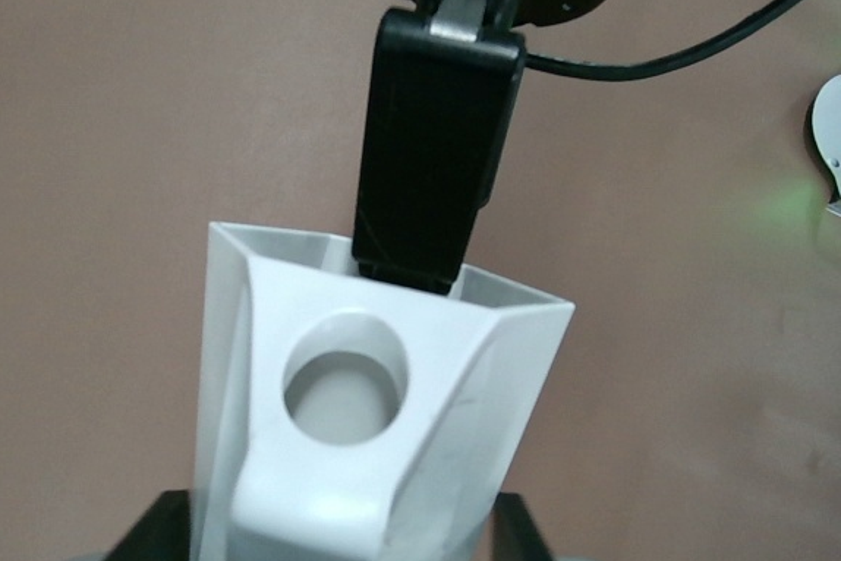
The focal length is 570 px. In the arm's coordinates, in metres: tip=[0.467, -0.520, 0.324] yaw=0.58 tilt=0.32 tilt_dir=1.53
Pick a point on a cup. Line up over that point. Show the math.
Cup: pixel (359, 472)
Where the gripper would land: (341, 531)
Offset right in the image: about -0.006 m, ignoring height (the point only appears right of the landing spot because of the viewpoint)
Offset up in the image: about 0.024 m
Image right, in the arm's axes = (cos(yaw), sin(yaw)) = (cos(0.58), sin(0.58)) = (0.836, 0.548)
Image up, in the arm's axes = (-sin(yaw), cos(yaw)) = (-0.548, 0.836)
Move = offset right * image right + offset up * image up = -0.006 * (0.836, 0.548) + 0.024 * (-0.548, 0.836) = (-0.018, 0.017) m
Goal = tip + move = (0.467, -0.520) + (-0.018, 0.017) = (0.449, -0.503) m
Distance to move = sqrt((-0.018)^2 + 0.017^2) = 0.025 m
Lined up already (within 0.02 m)? 0.025 >= 0.02, so no
